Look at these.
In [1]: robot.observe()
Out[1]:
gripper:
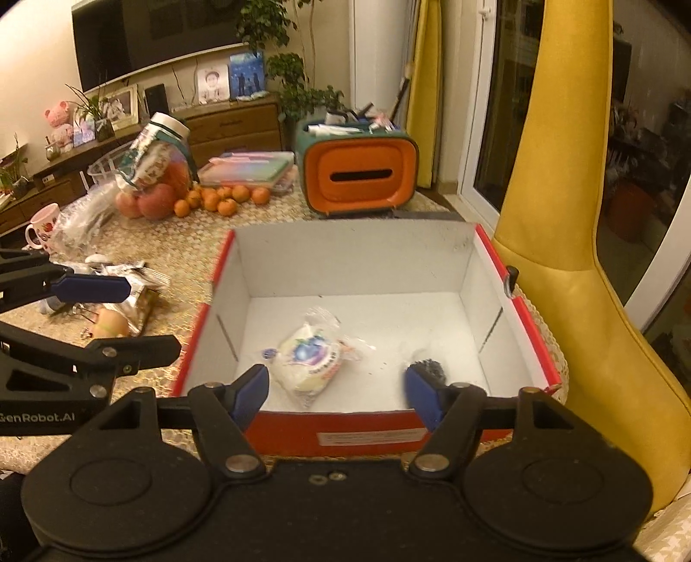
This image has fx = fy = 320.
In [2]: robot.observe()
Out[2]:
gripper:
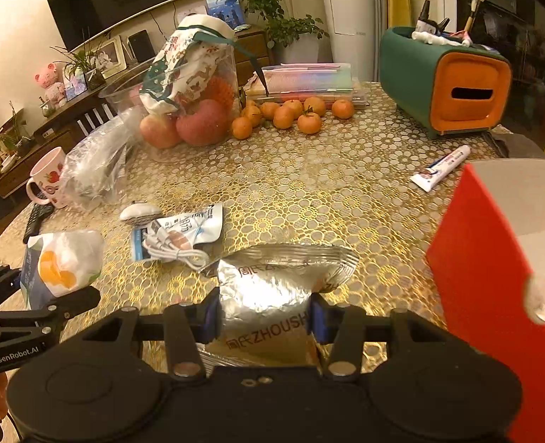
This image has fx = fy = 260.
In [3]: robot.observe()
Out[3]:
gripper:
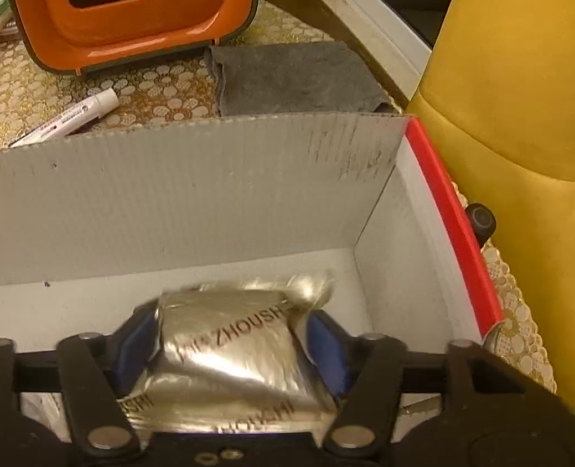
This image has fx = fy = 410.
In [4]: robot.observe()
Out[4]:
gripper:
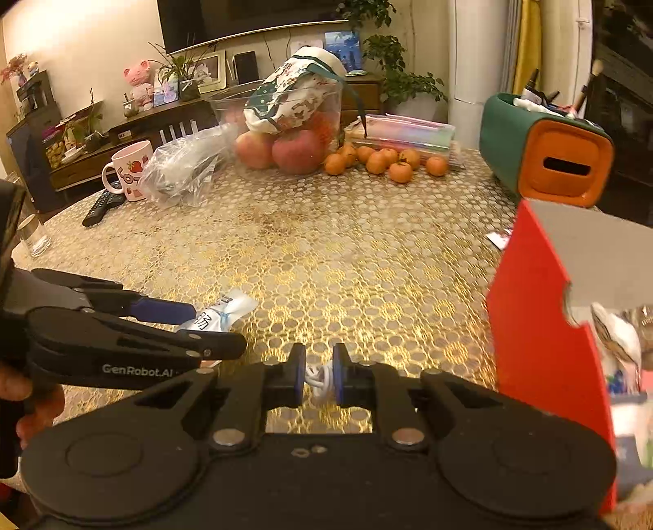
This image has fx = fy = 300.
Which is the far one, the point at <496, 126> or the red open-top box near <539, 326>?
point at <496, 126>
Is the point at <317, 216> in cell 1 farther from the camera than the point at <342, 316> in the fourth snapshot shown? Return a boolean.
true
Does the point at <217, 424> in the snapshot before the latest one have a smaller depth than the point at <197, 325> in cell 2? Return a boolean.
false
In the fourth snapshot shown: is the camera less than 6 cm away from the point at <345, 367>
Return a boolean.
false
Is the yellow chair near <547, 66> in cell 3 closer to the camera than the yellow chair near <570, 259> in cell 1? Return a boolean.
true
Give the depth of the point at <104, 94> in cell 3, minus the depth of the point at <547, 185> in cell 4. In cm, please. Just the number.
-5
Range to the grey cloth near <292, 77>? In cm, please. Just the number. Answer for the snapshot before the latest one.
31
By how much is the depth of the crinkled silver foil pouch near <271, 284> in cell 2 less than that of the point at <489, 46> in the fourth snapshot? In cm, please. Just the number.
85
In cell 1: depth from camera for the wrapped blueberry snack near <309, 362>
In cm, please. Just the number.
29
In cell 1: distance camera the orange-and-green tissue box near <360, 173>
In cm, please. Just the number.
48
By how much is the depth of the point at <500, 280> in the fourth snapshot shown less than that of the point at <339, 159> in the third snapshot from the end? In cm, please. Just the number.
10
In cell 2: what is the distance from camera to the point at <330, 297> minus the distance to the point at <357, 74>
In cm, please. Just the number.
-113
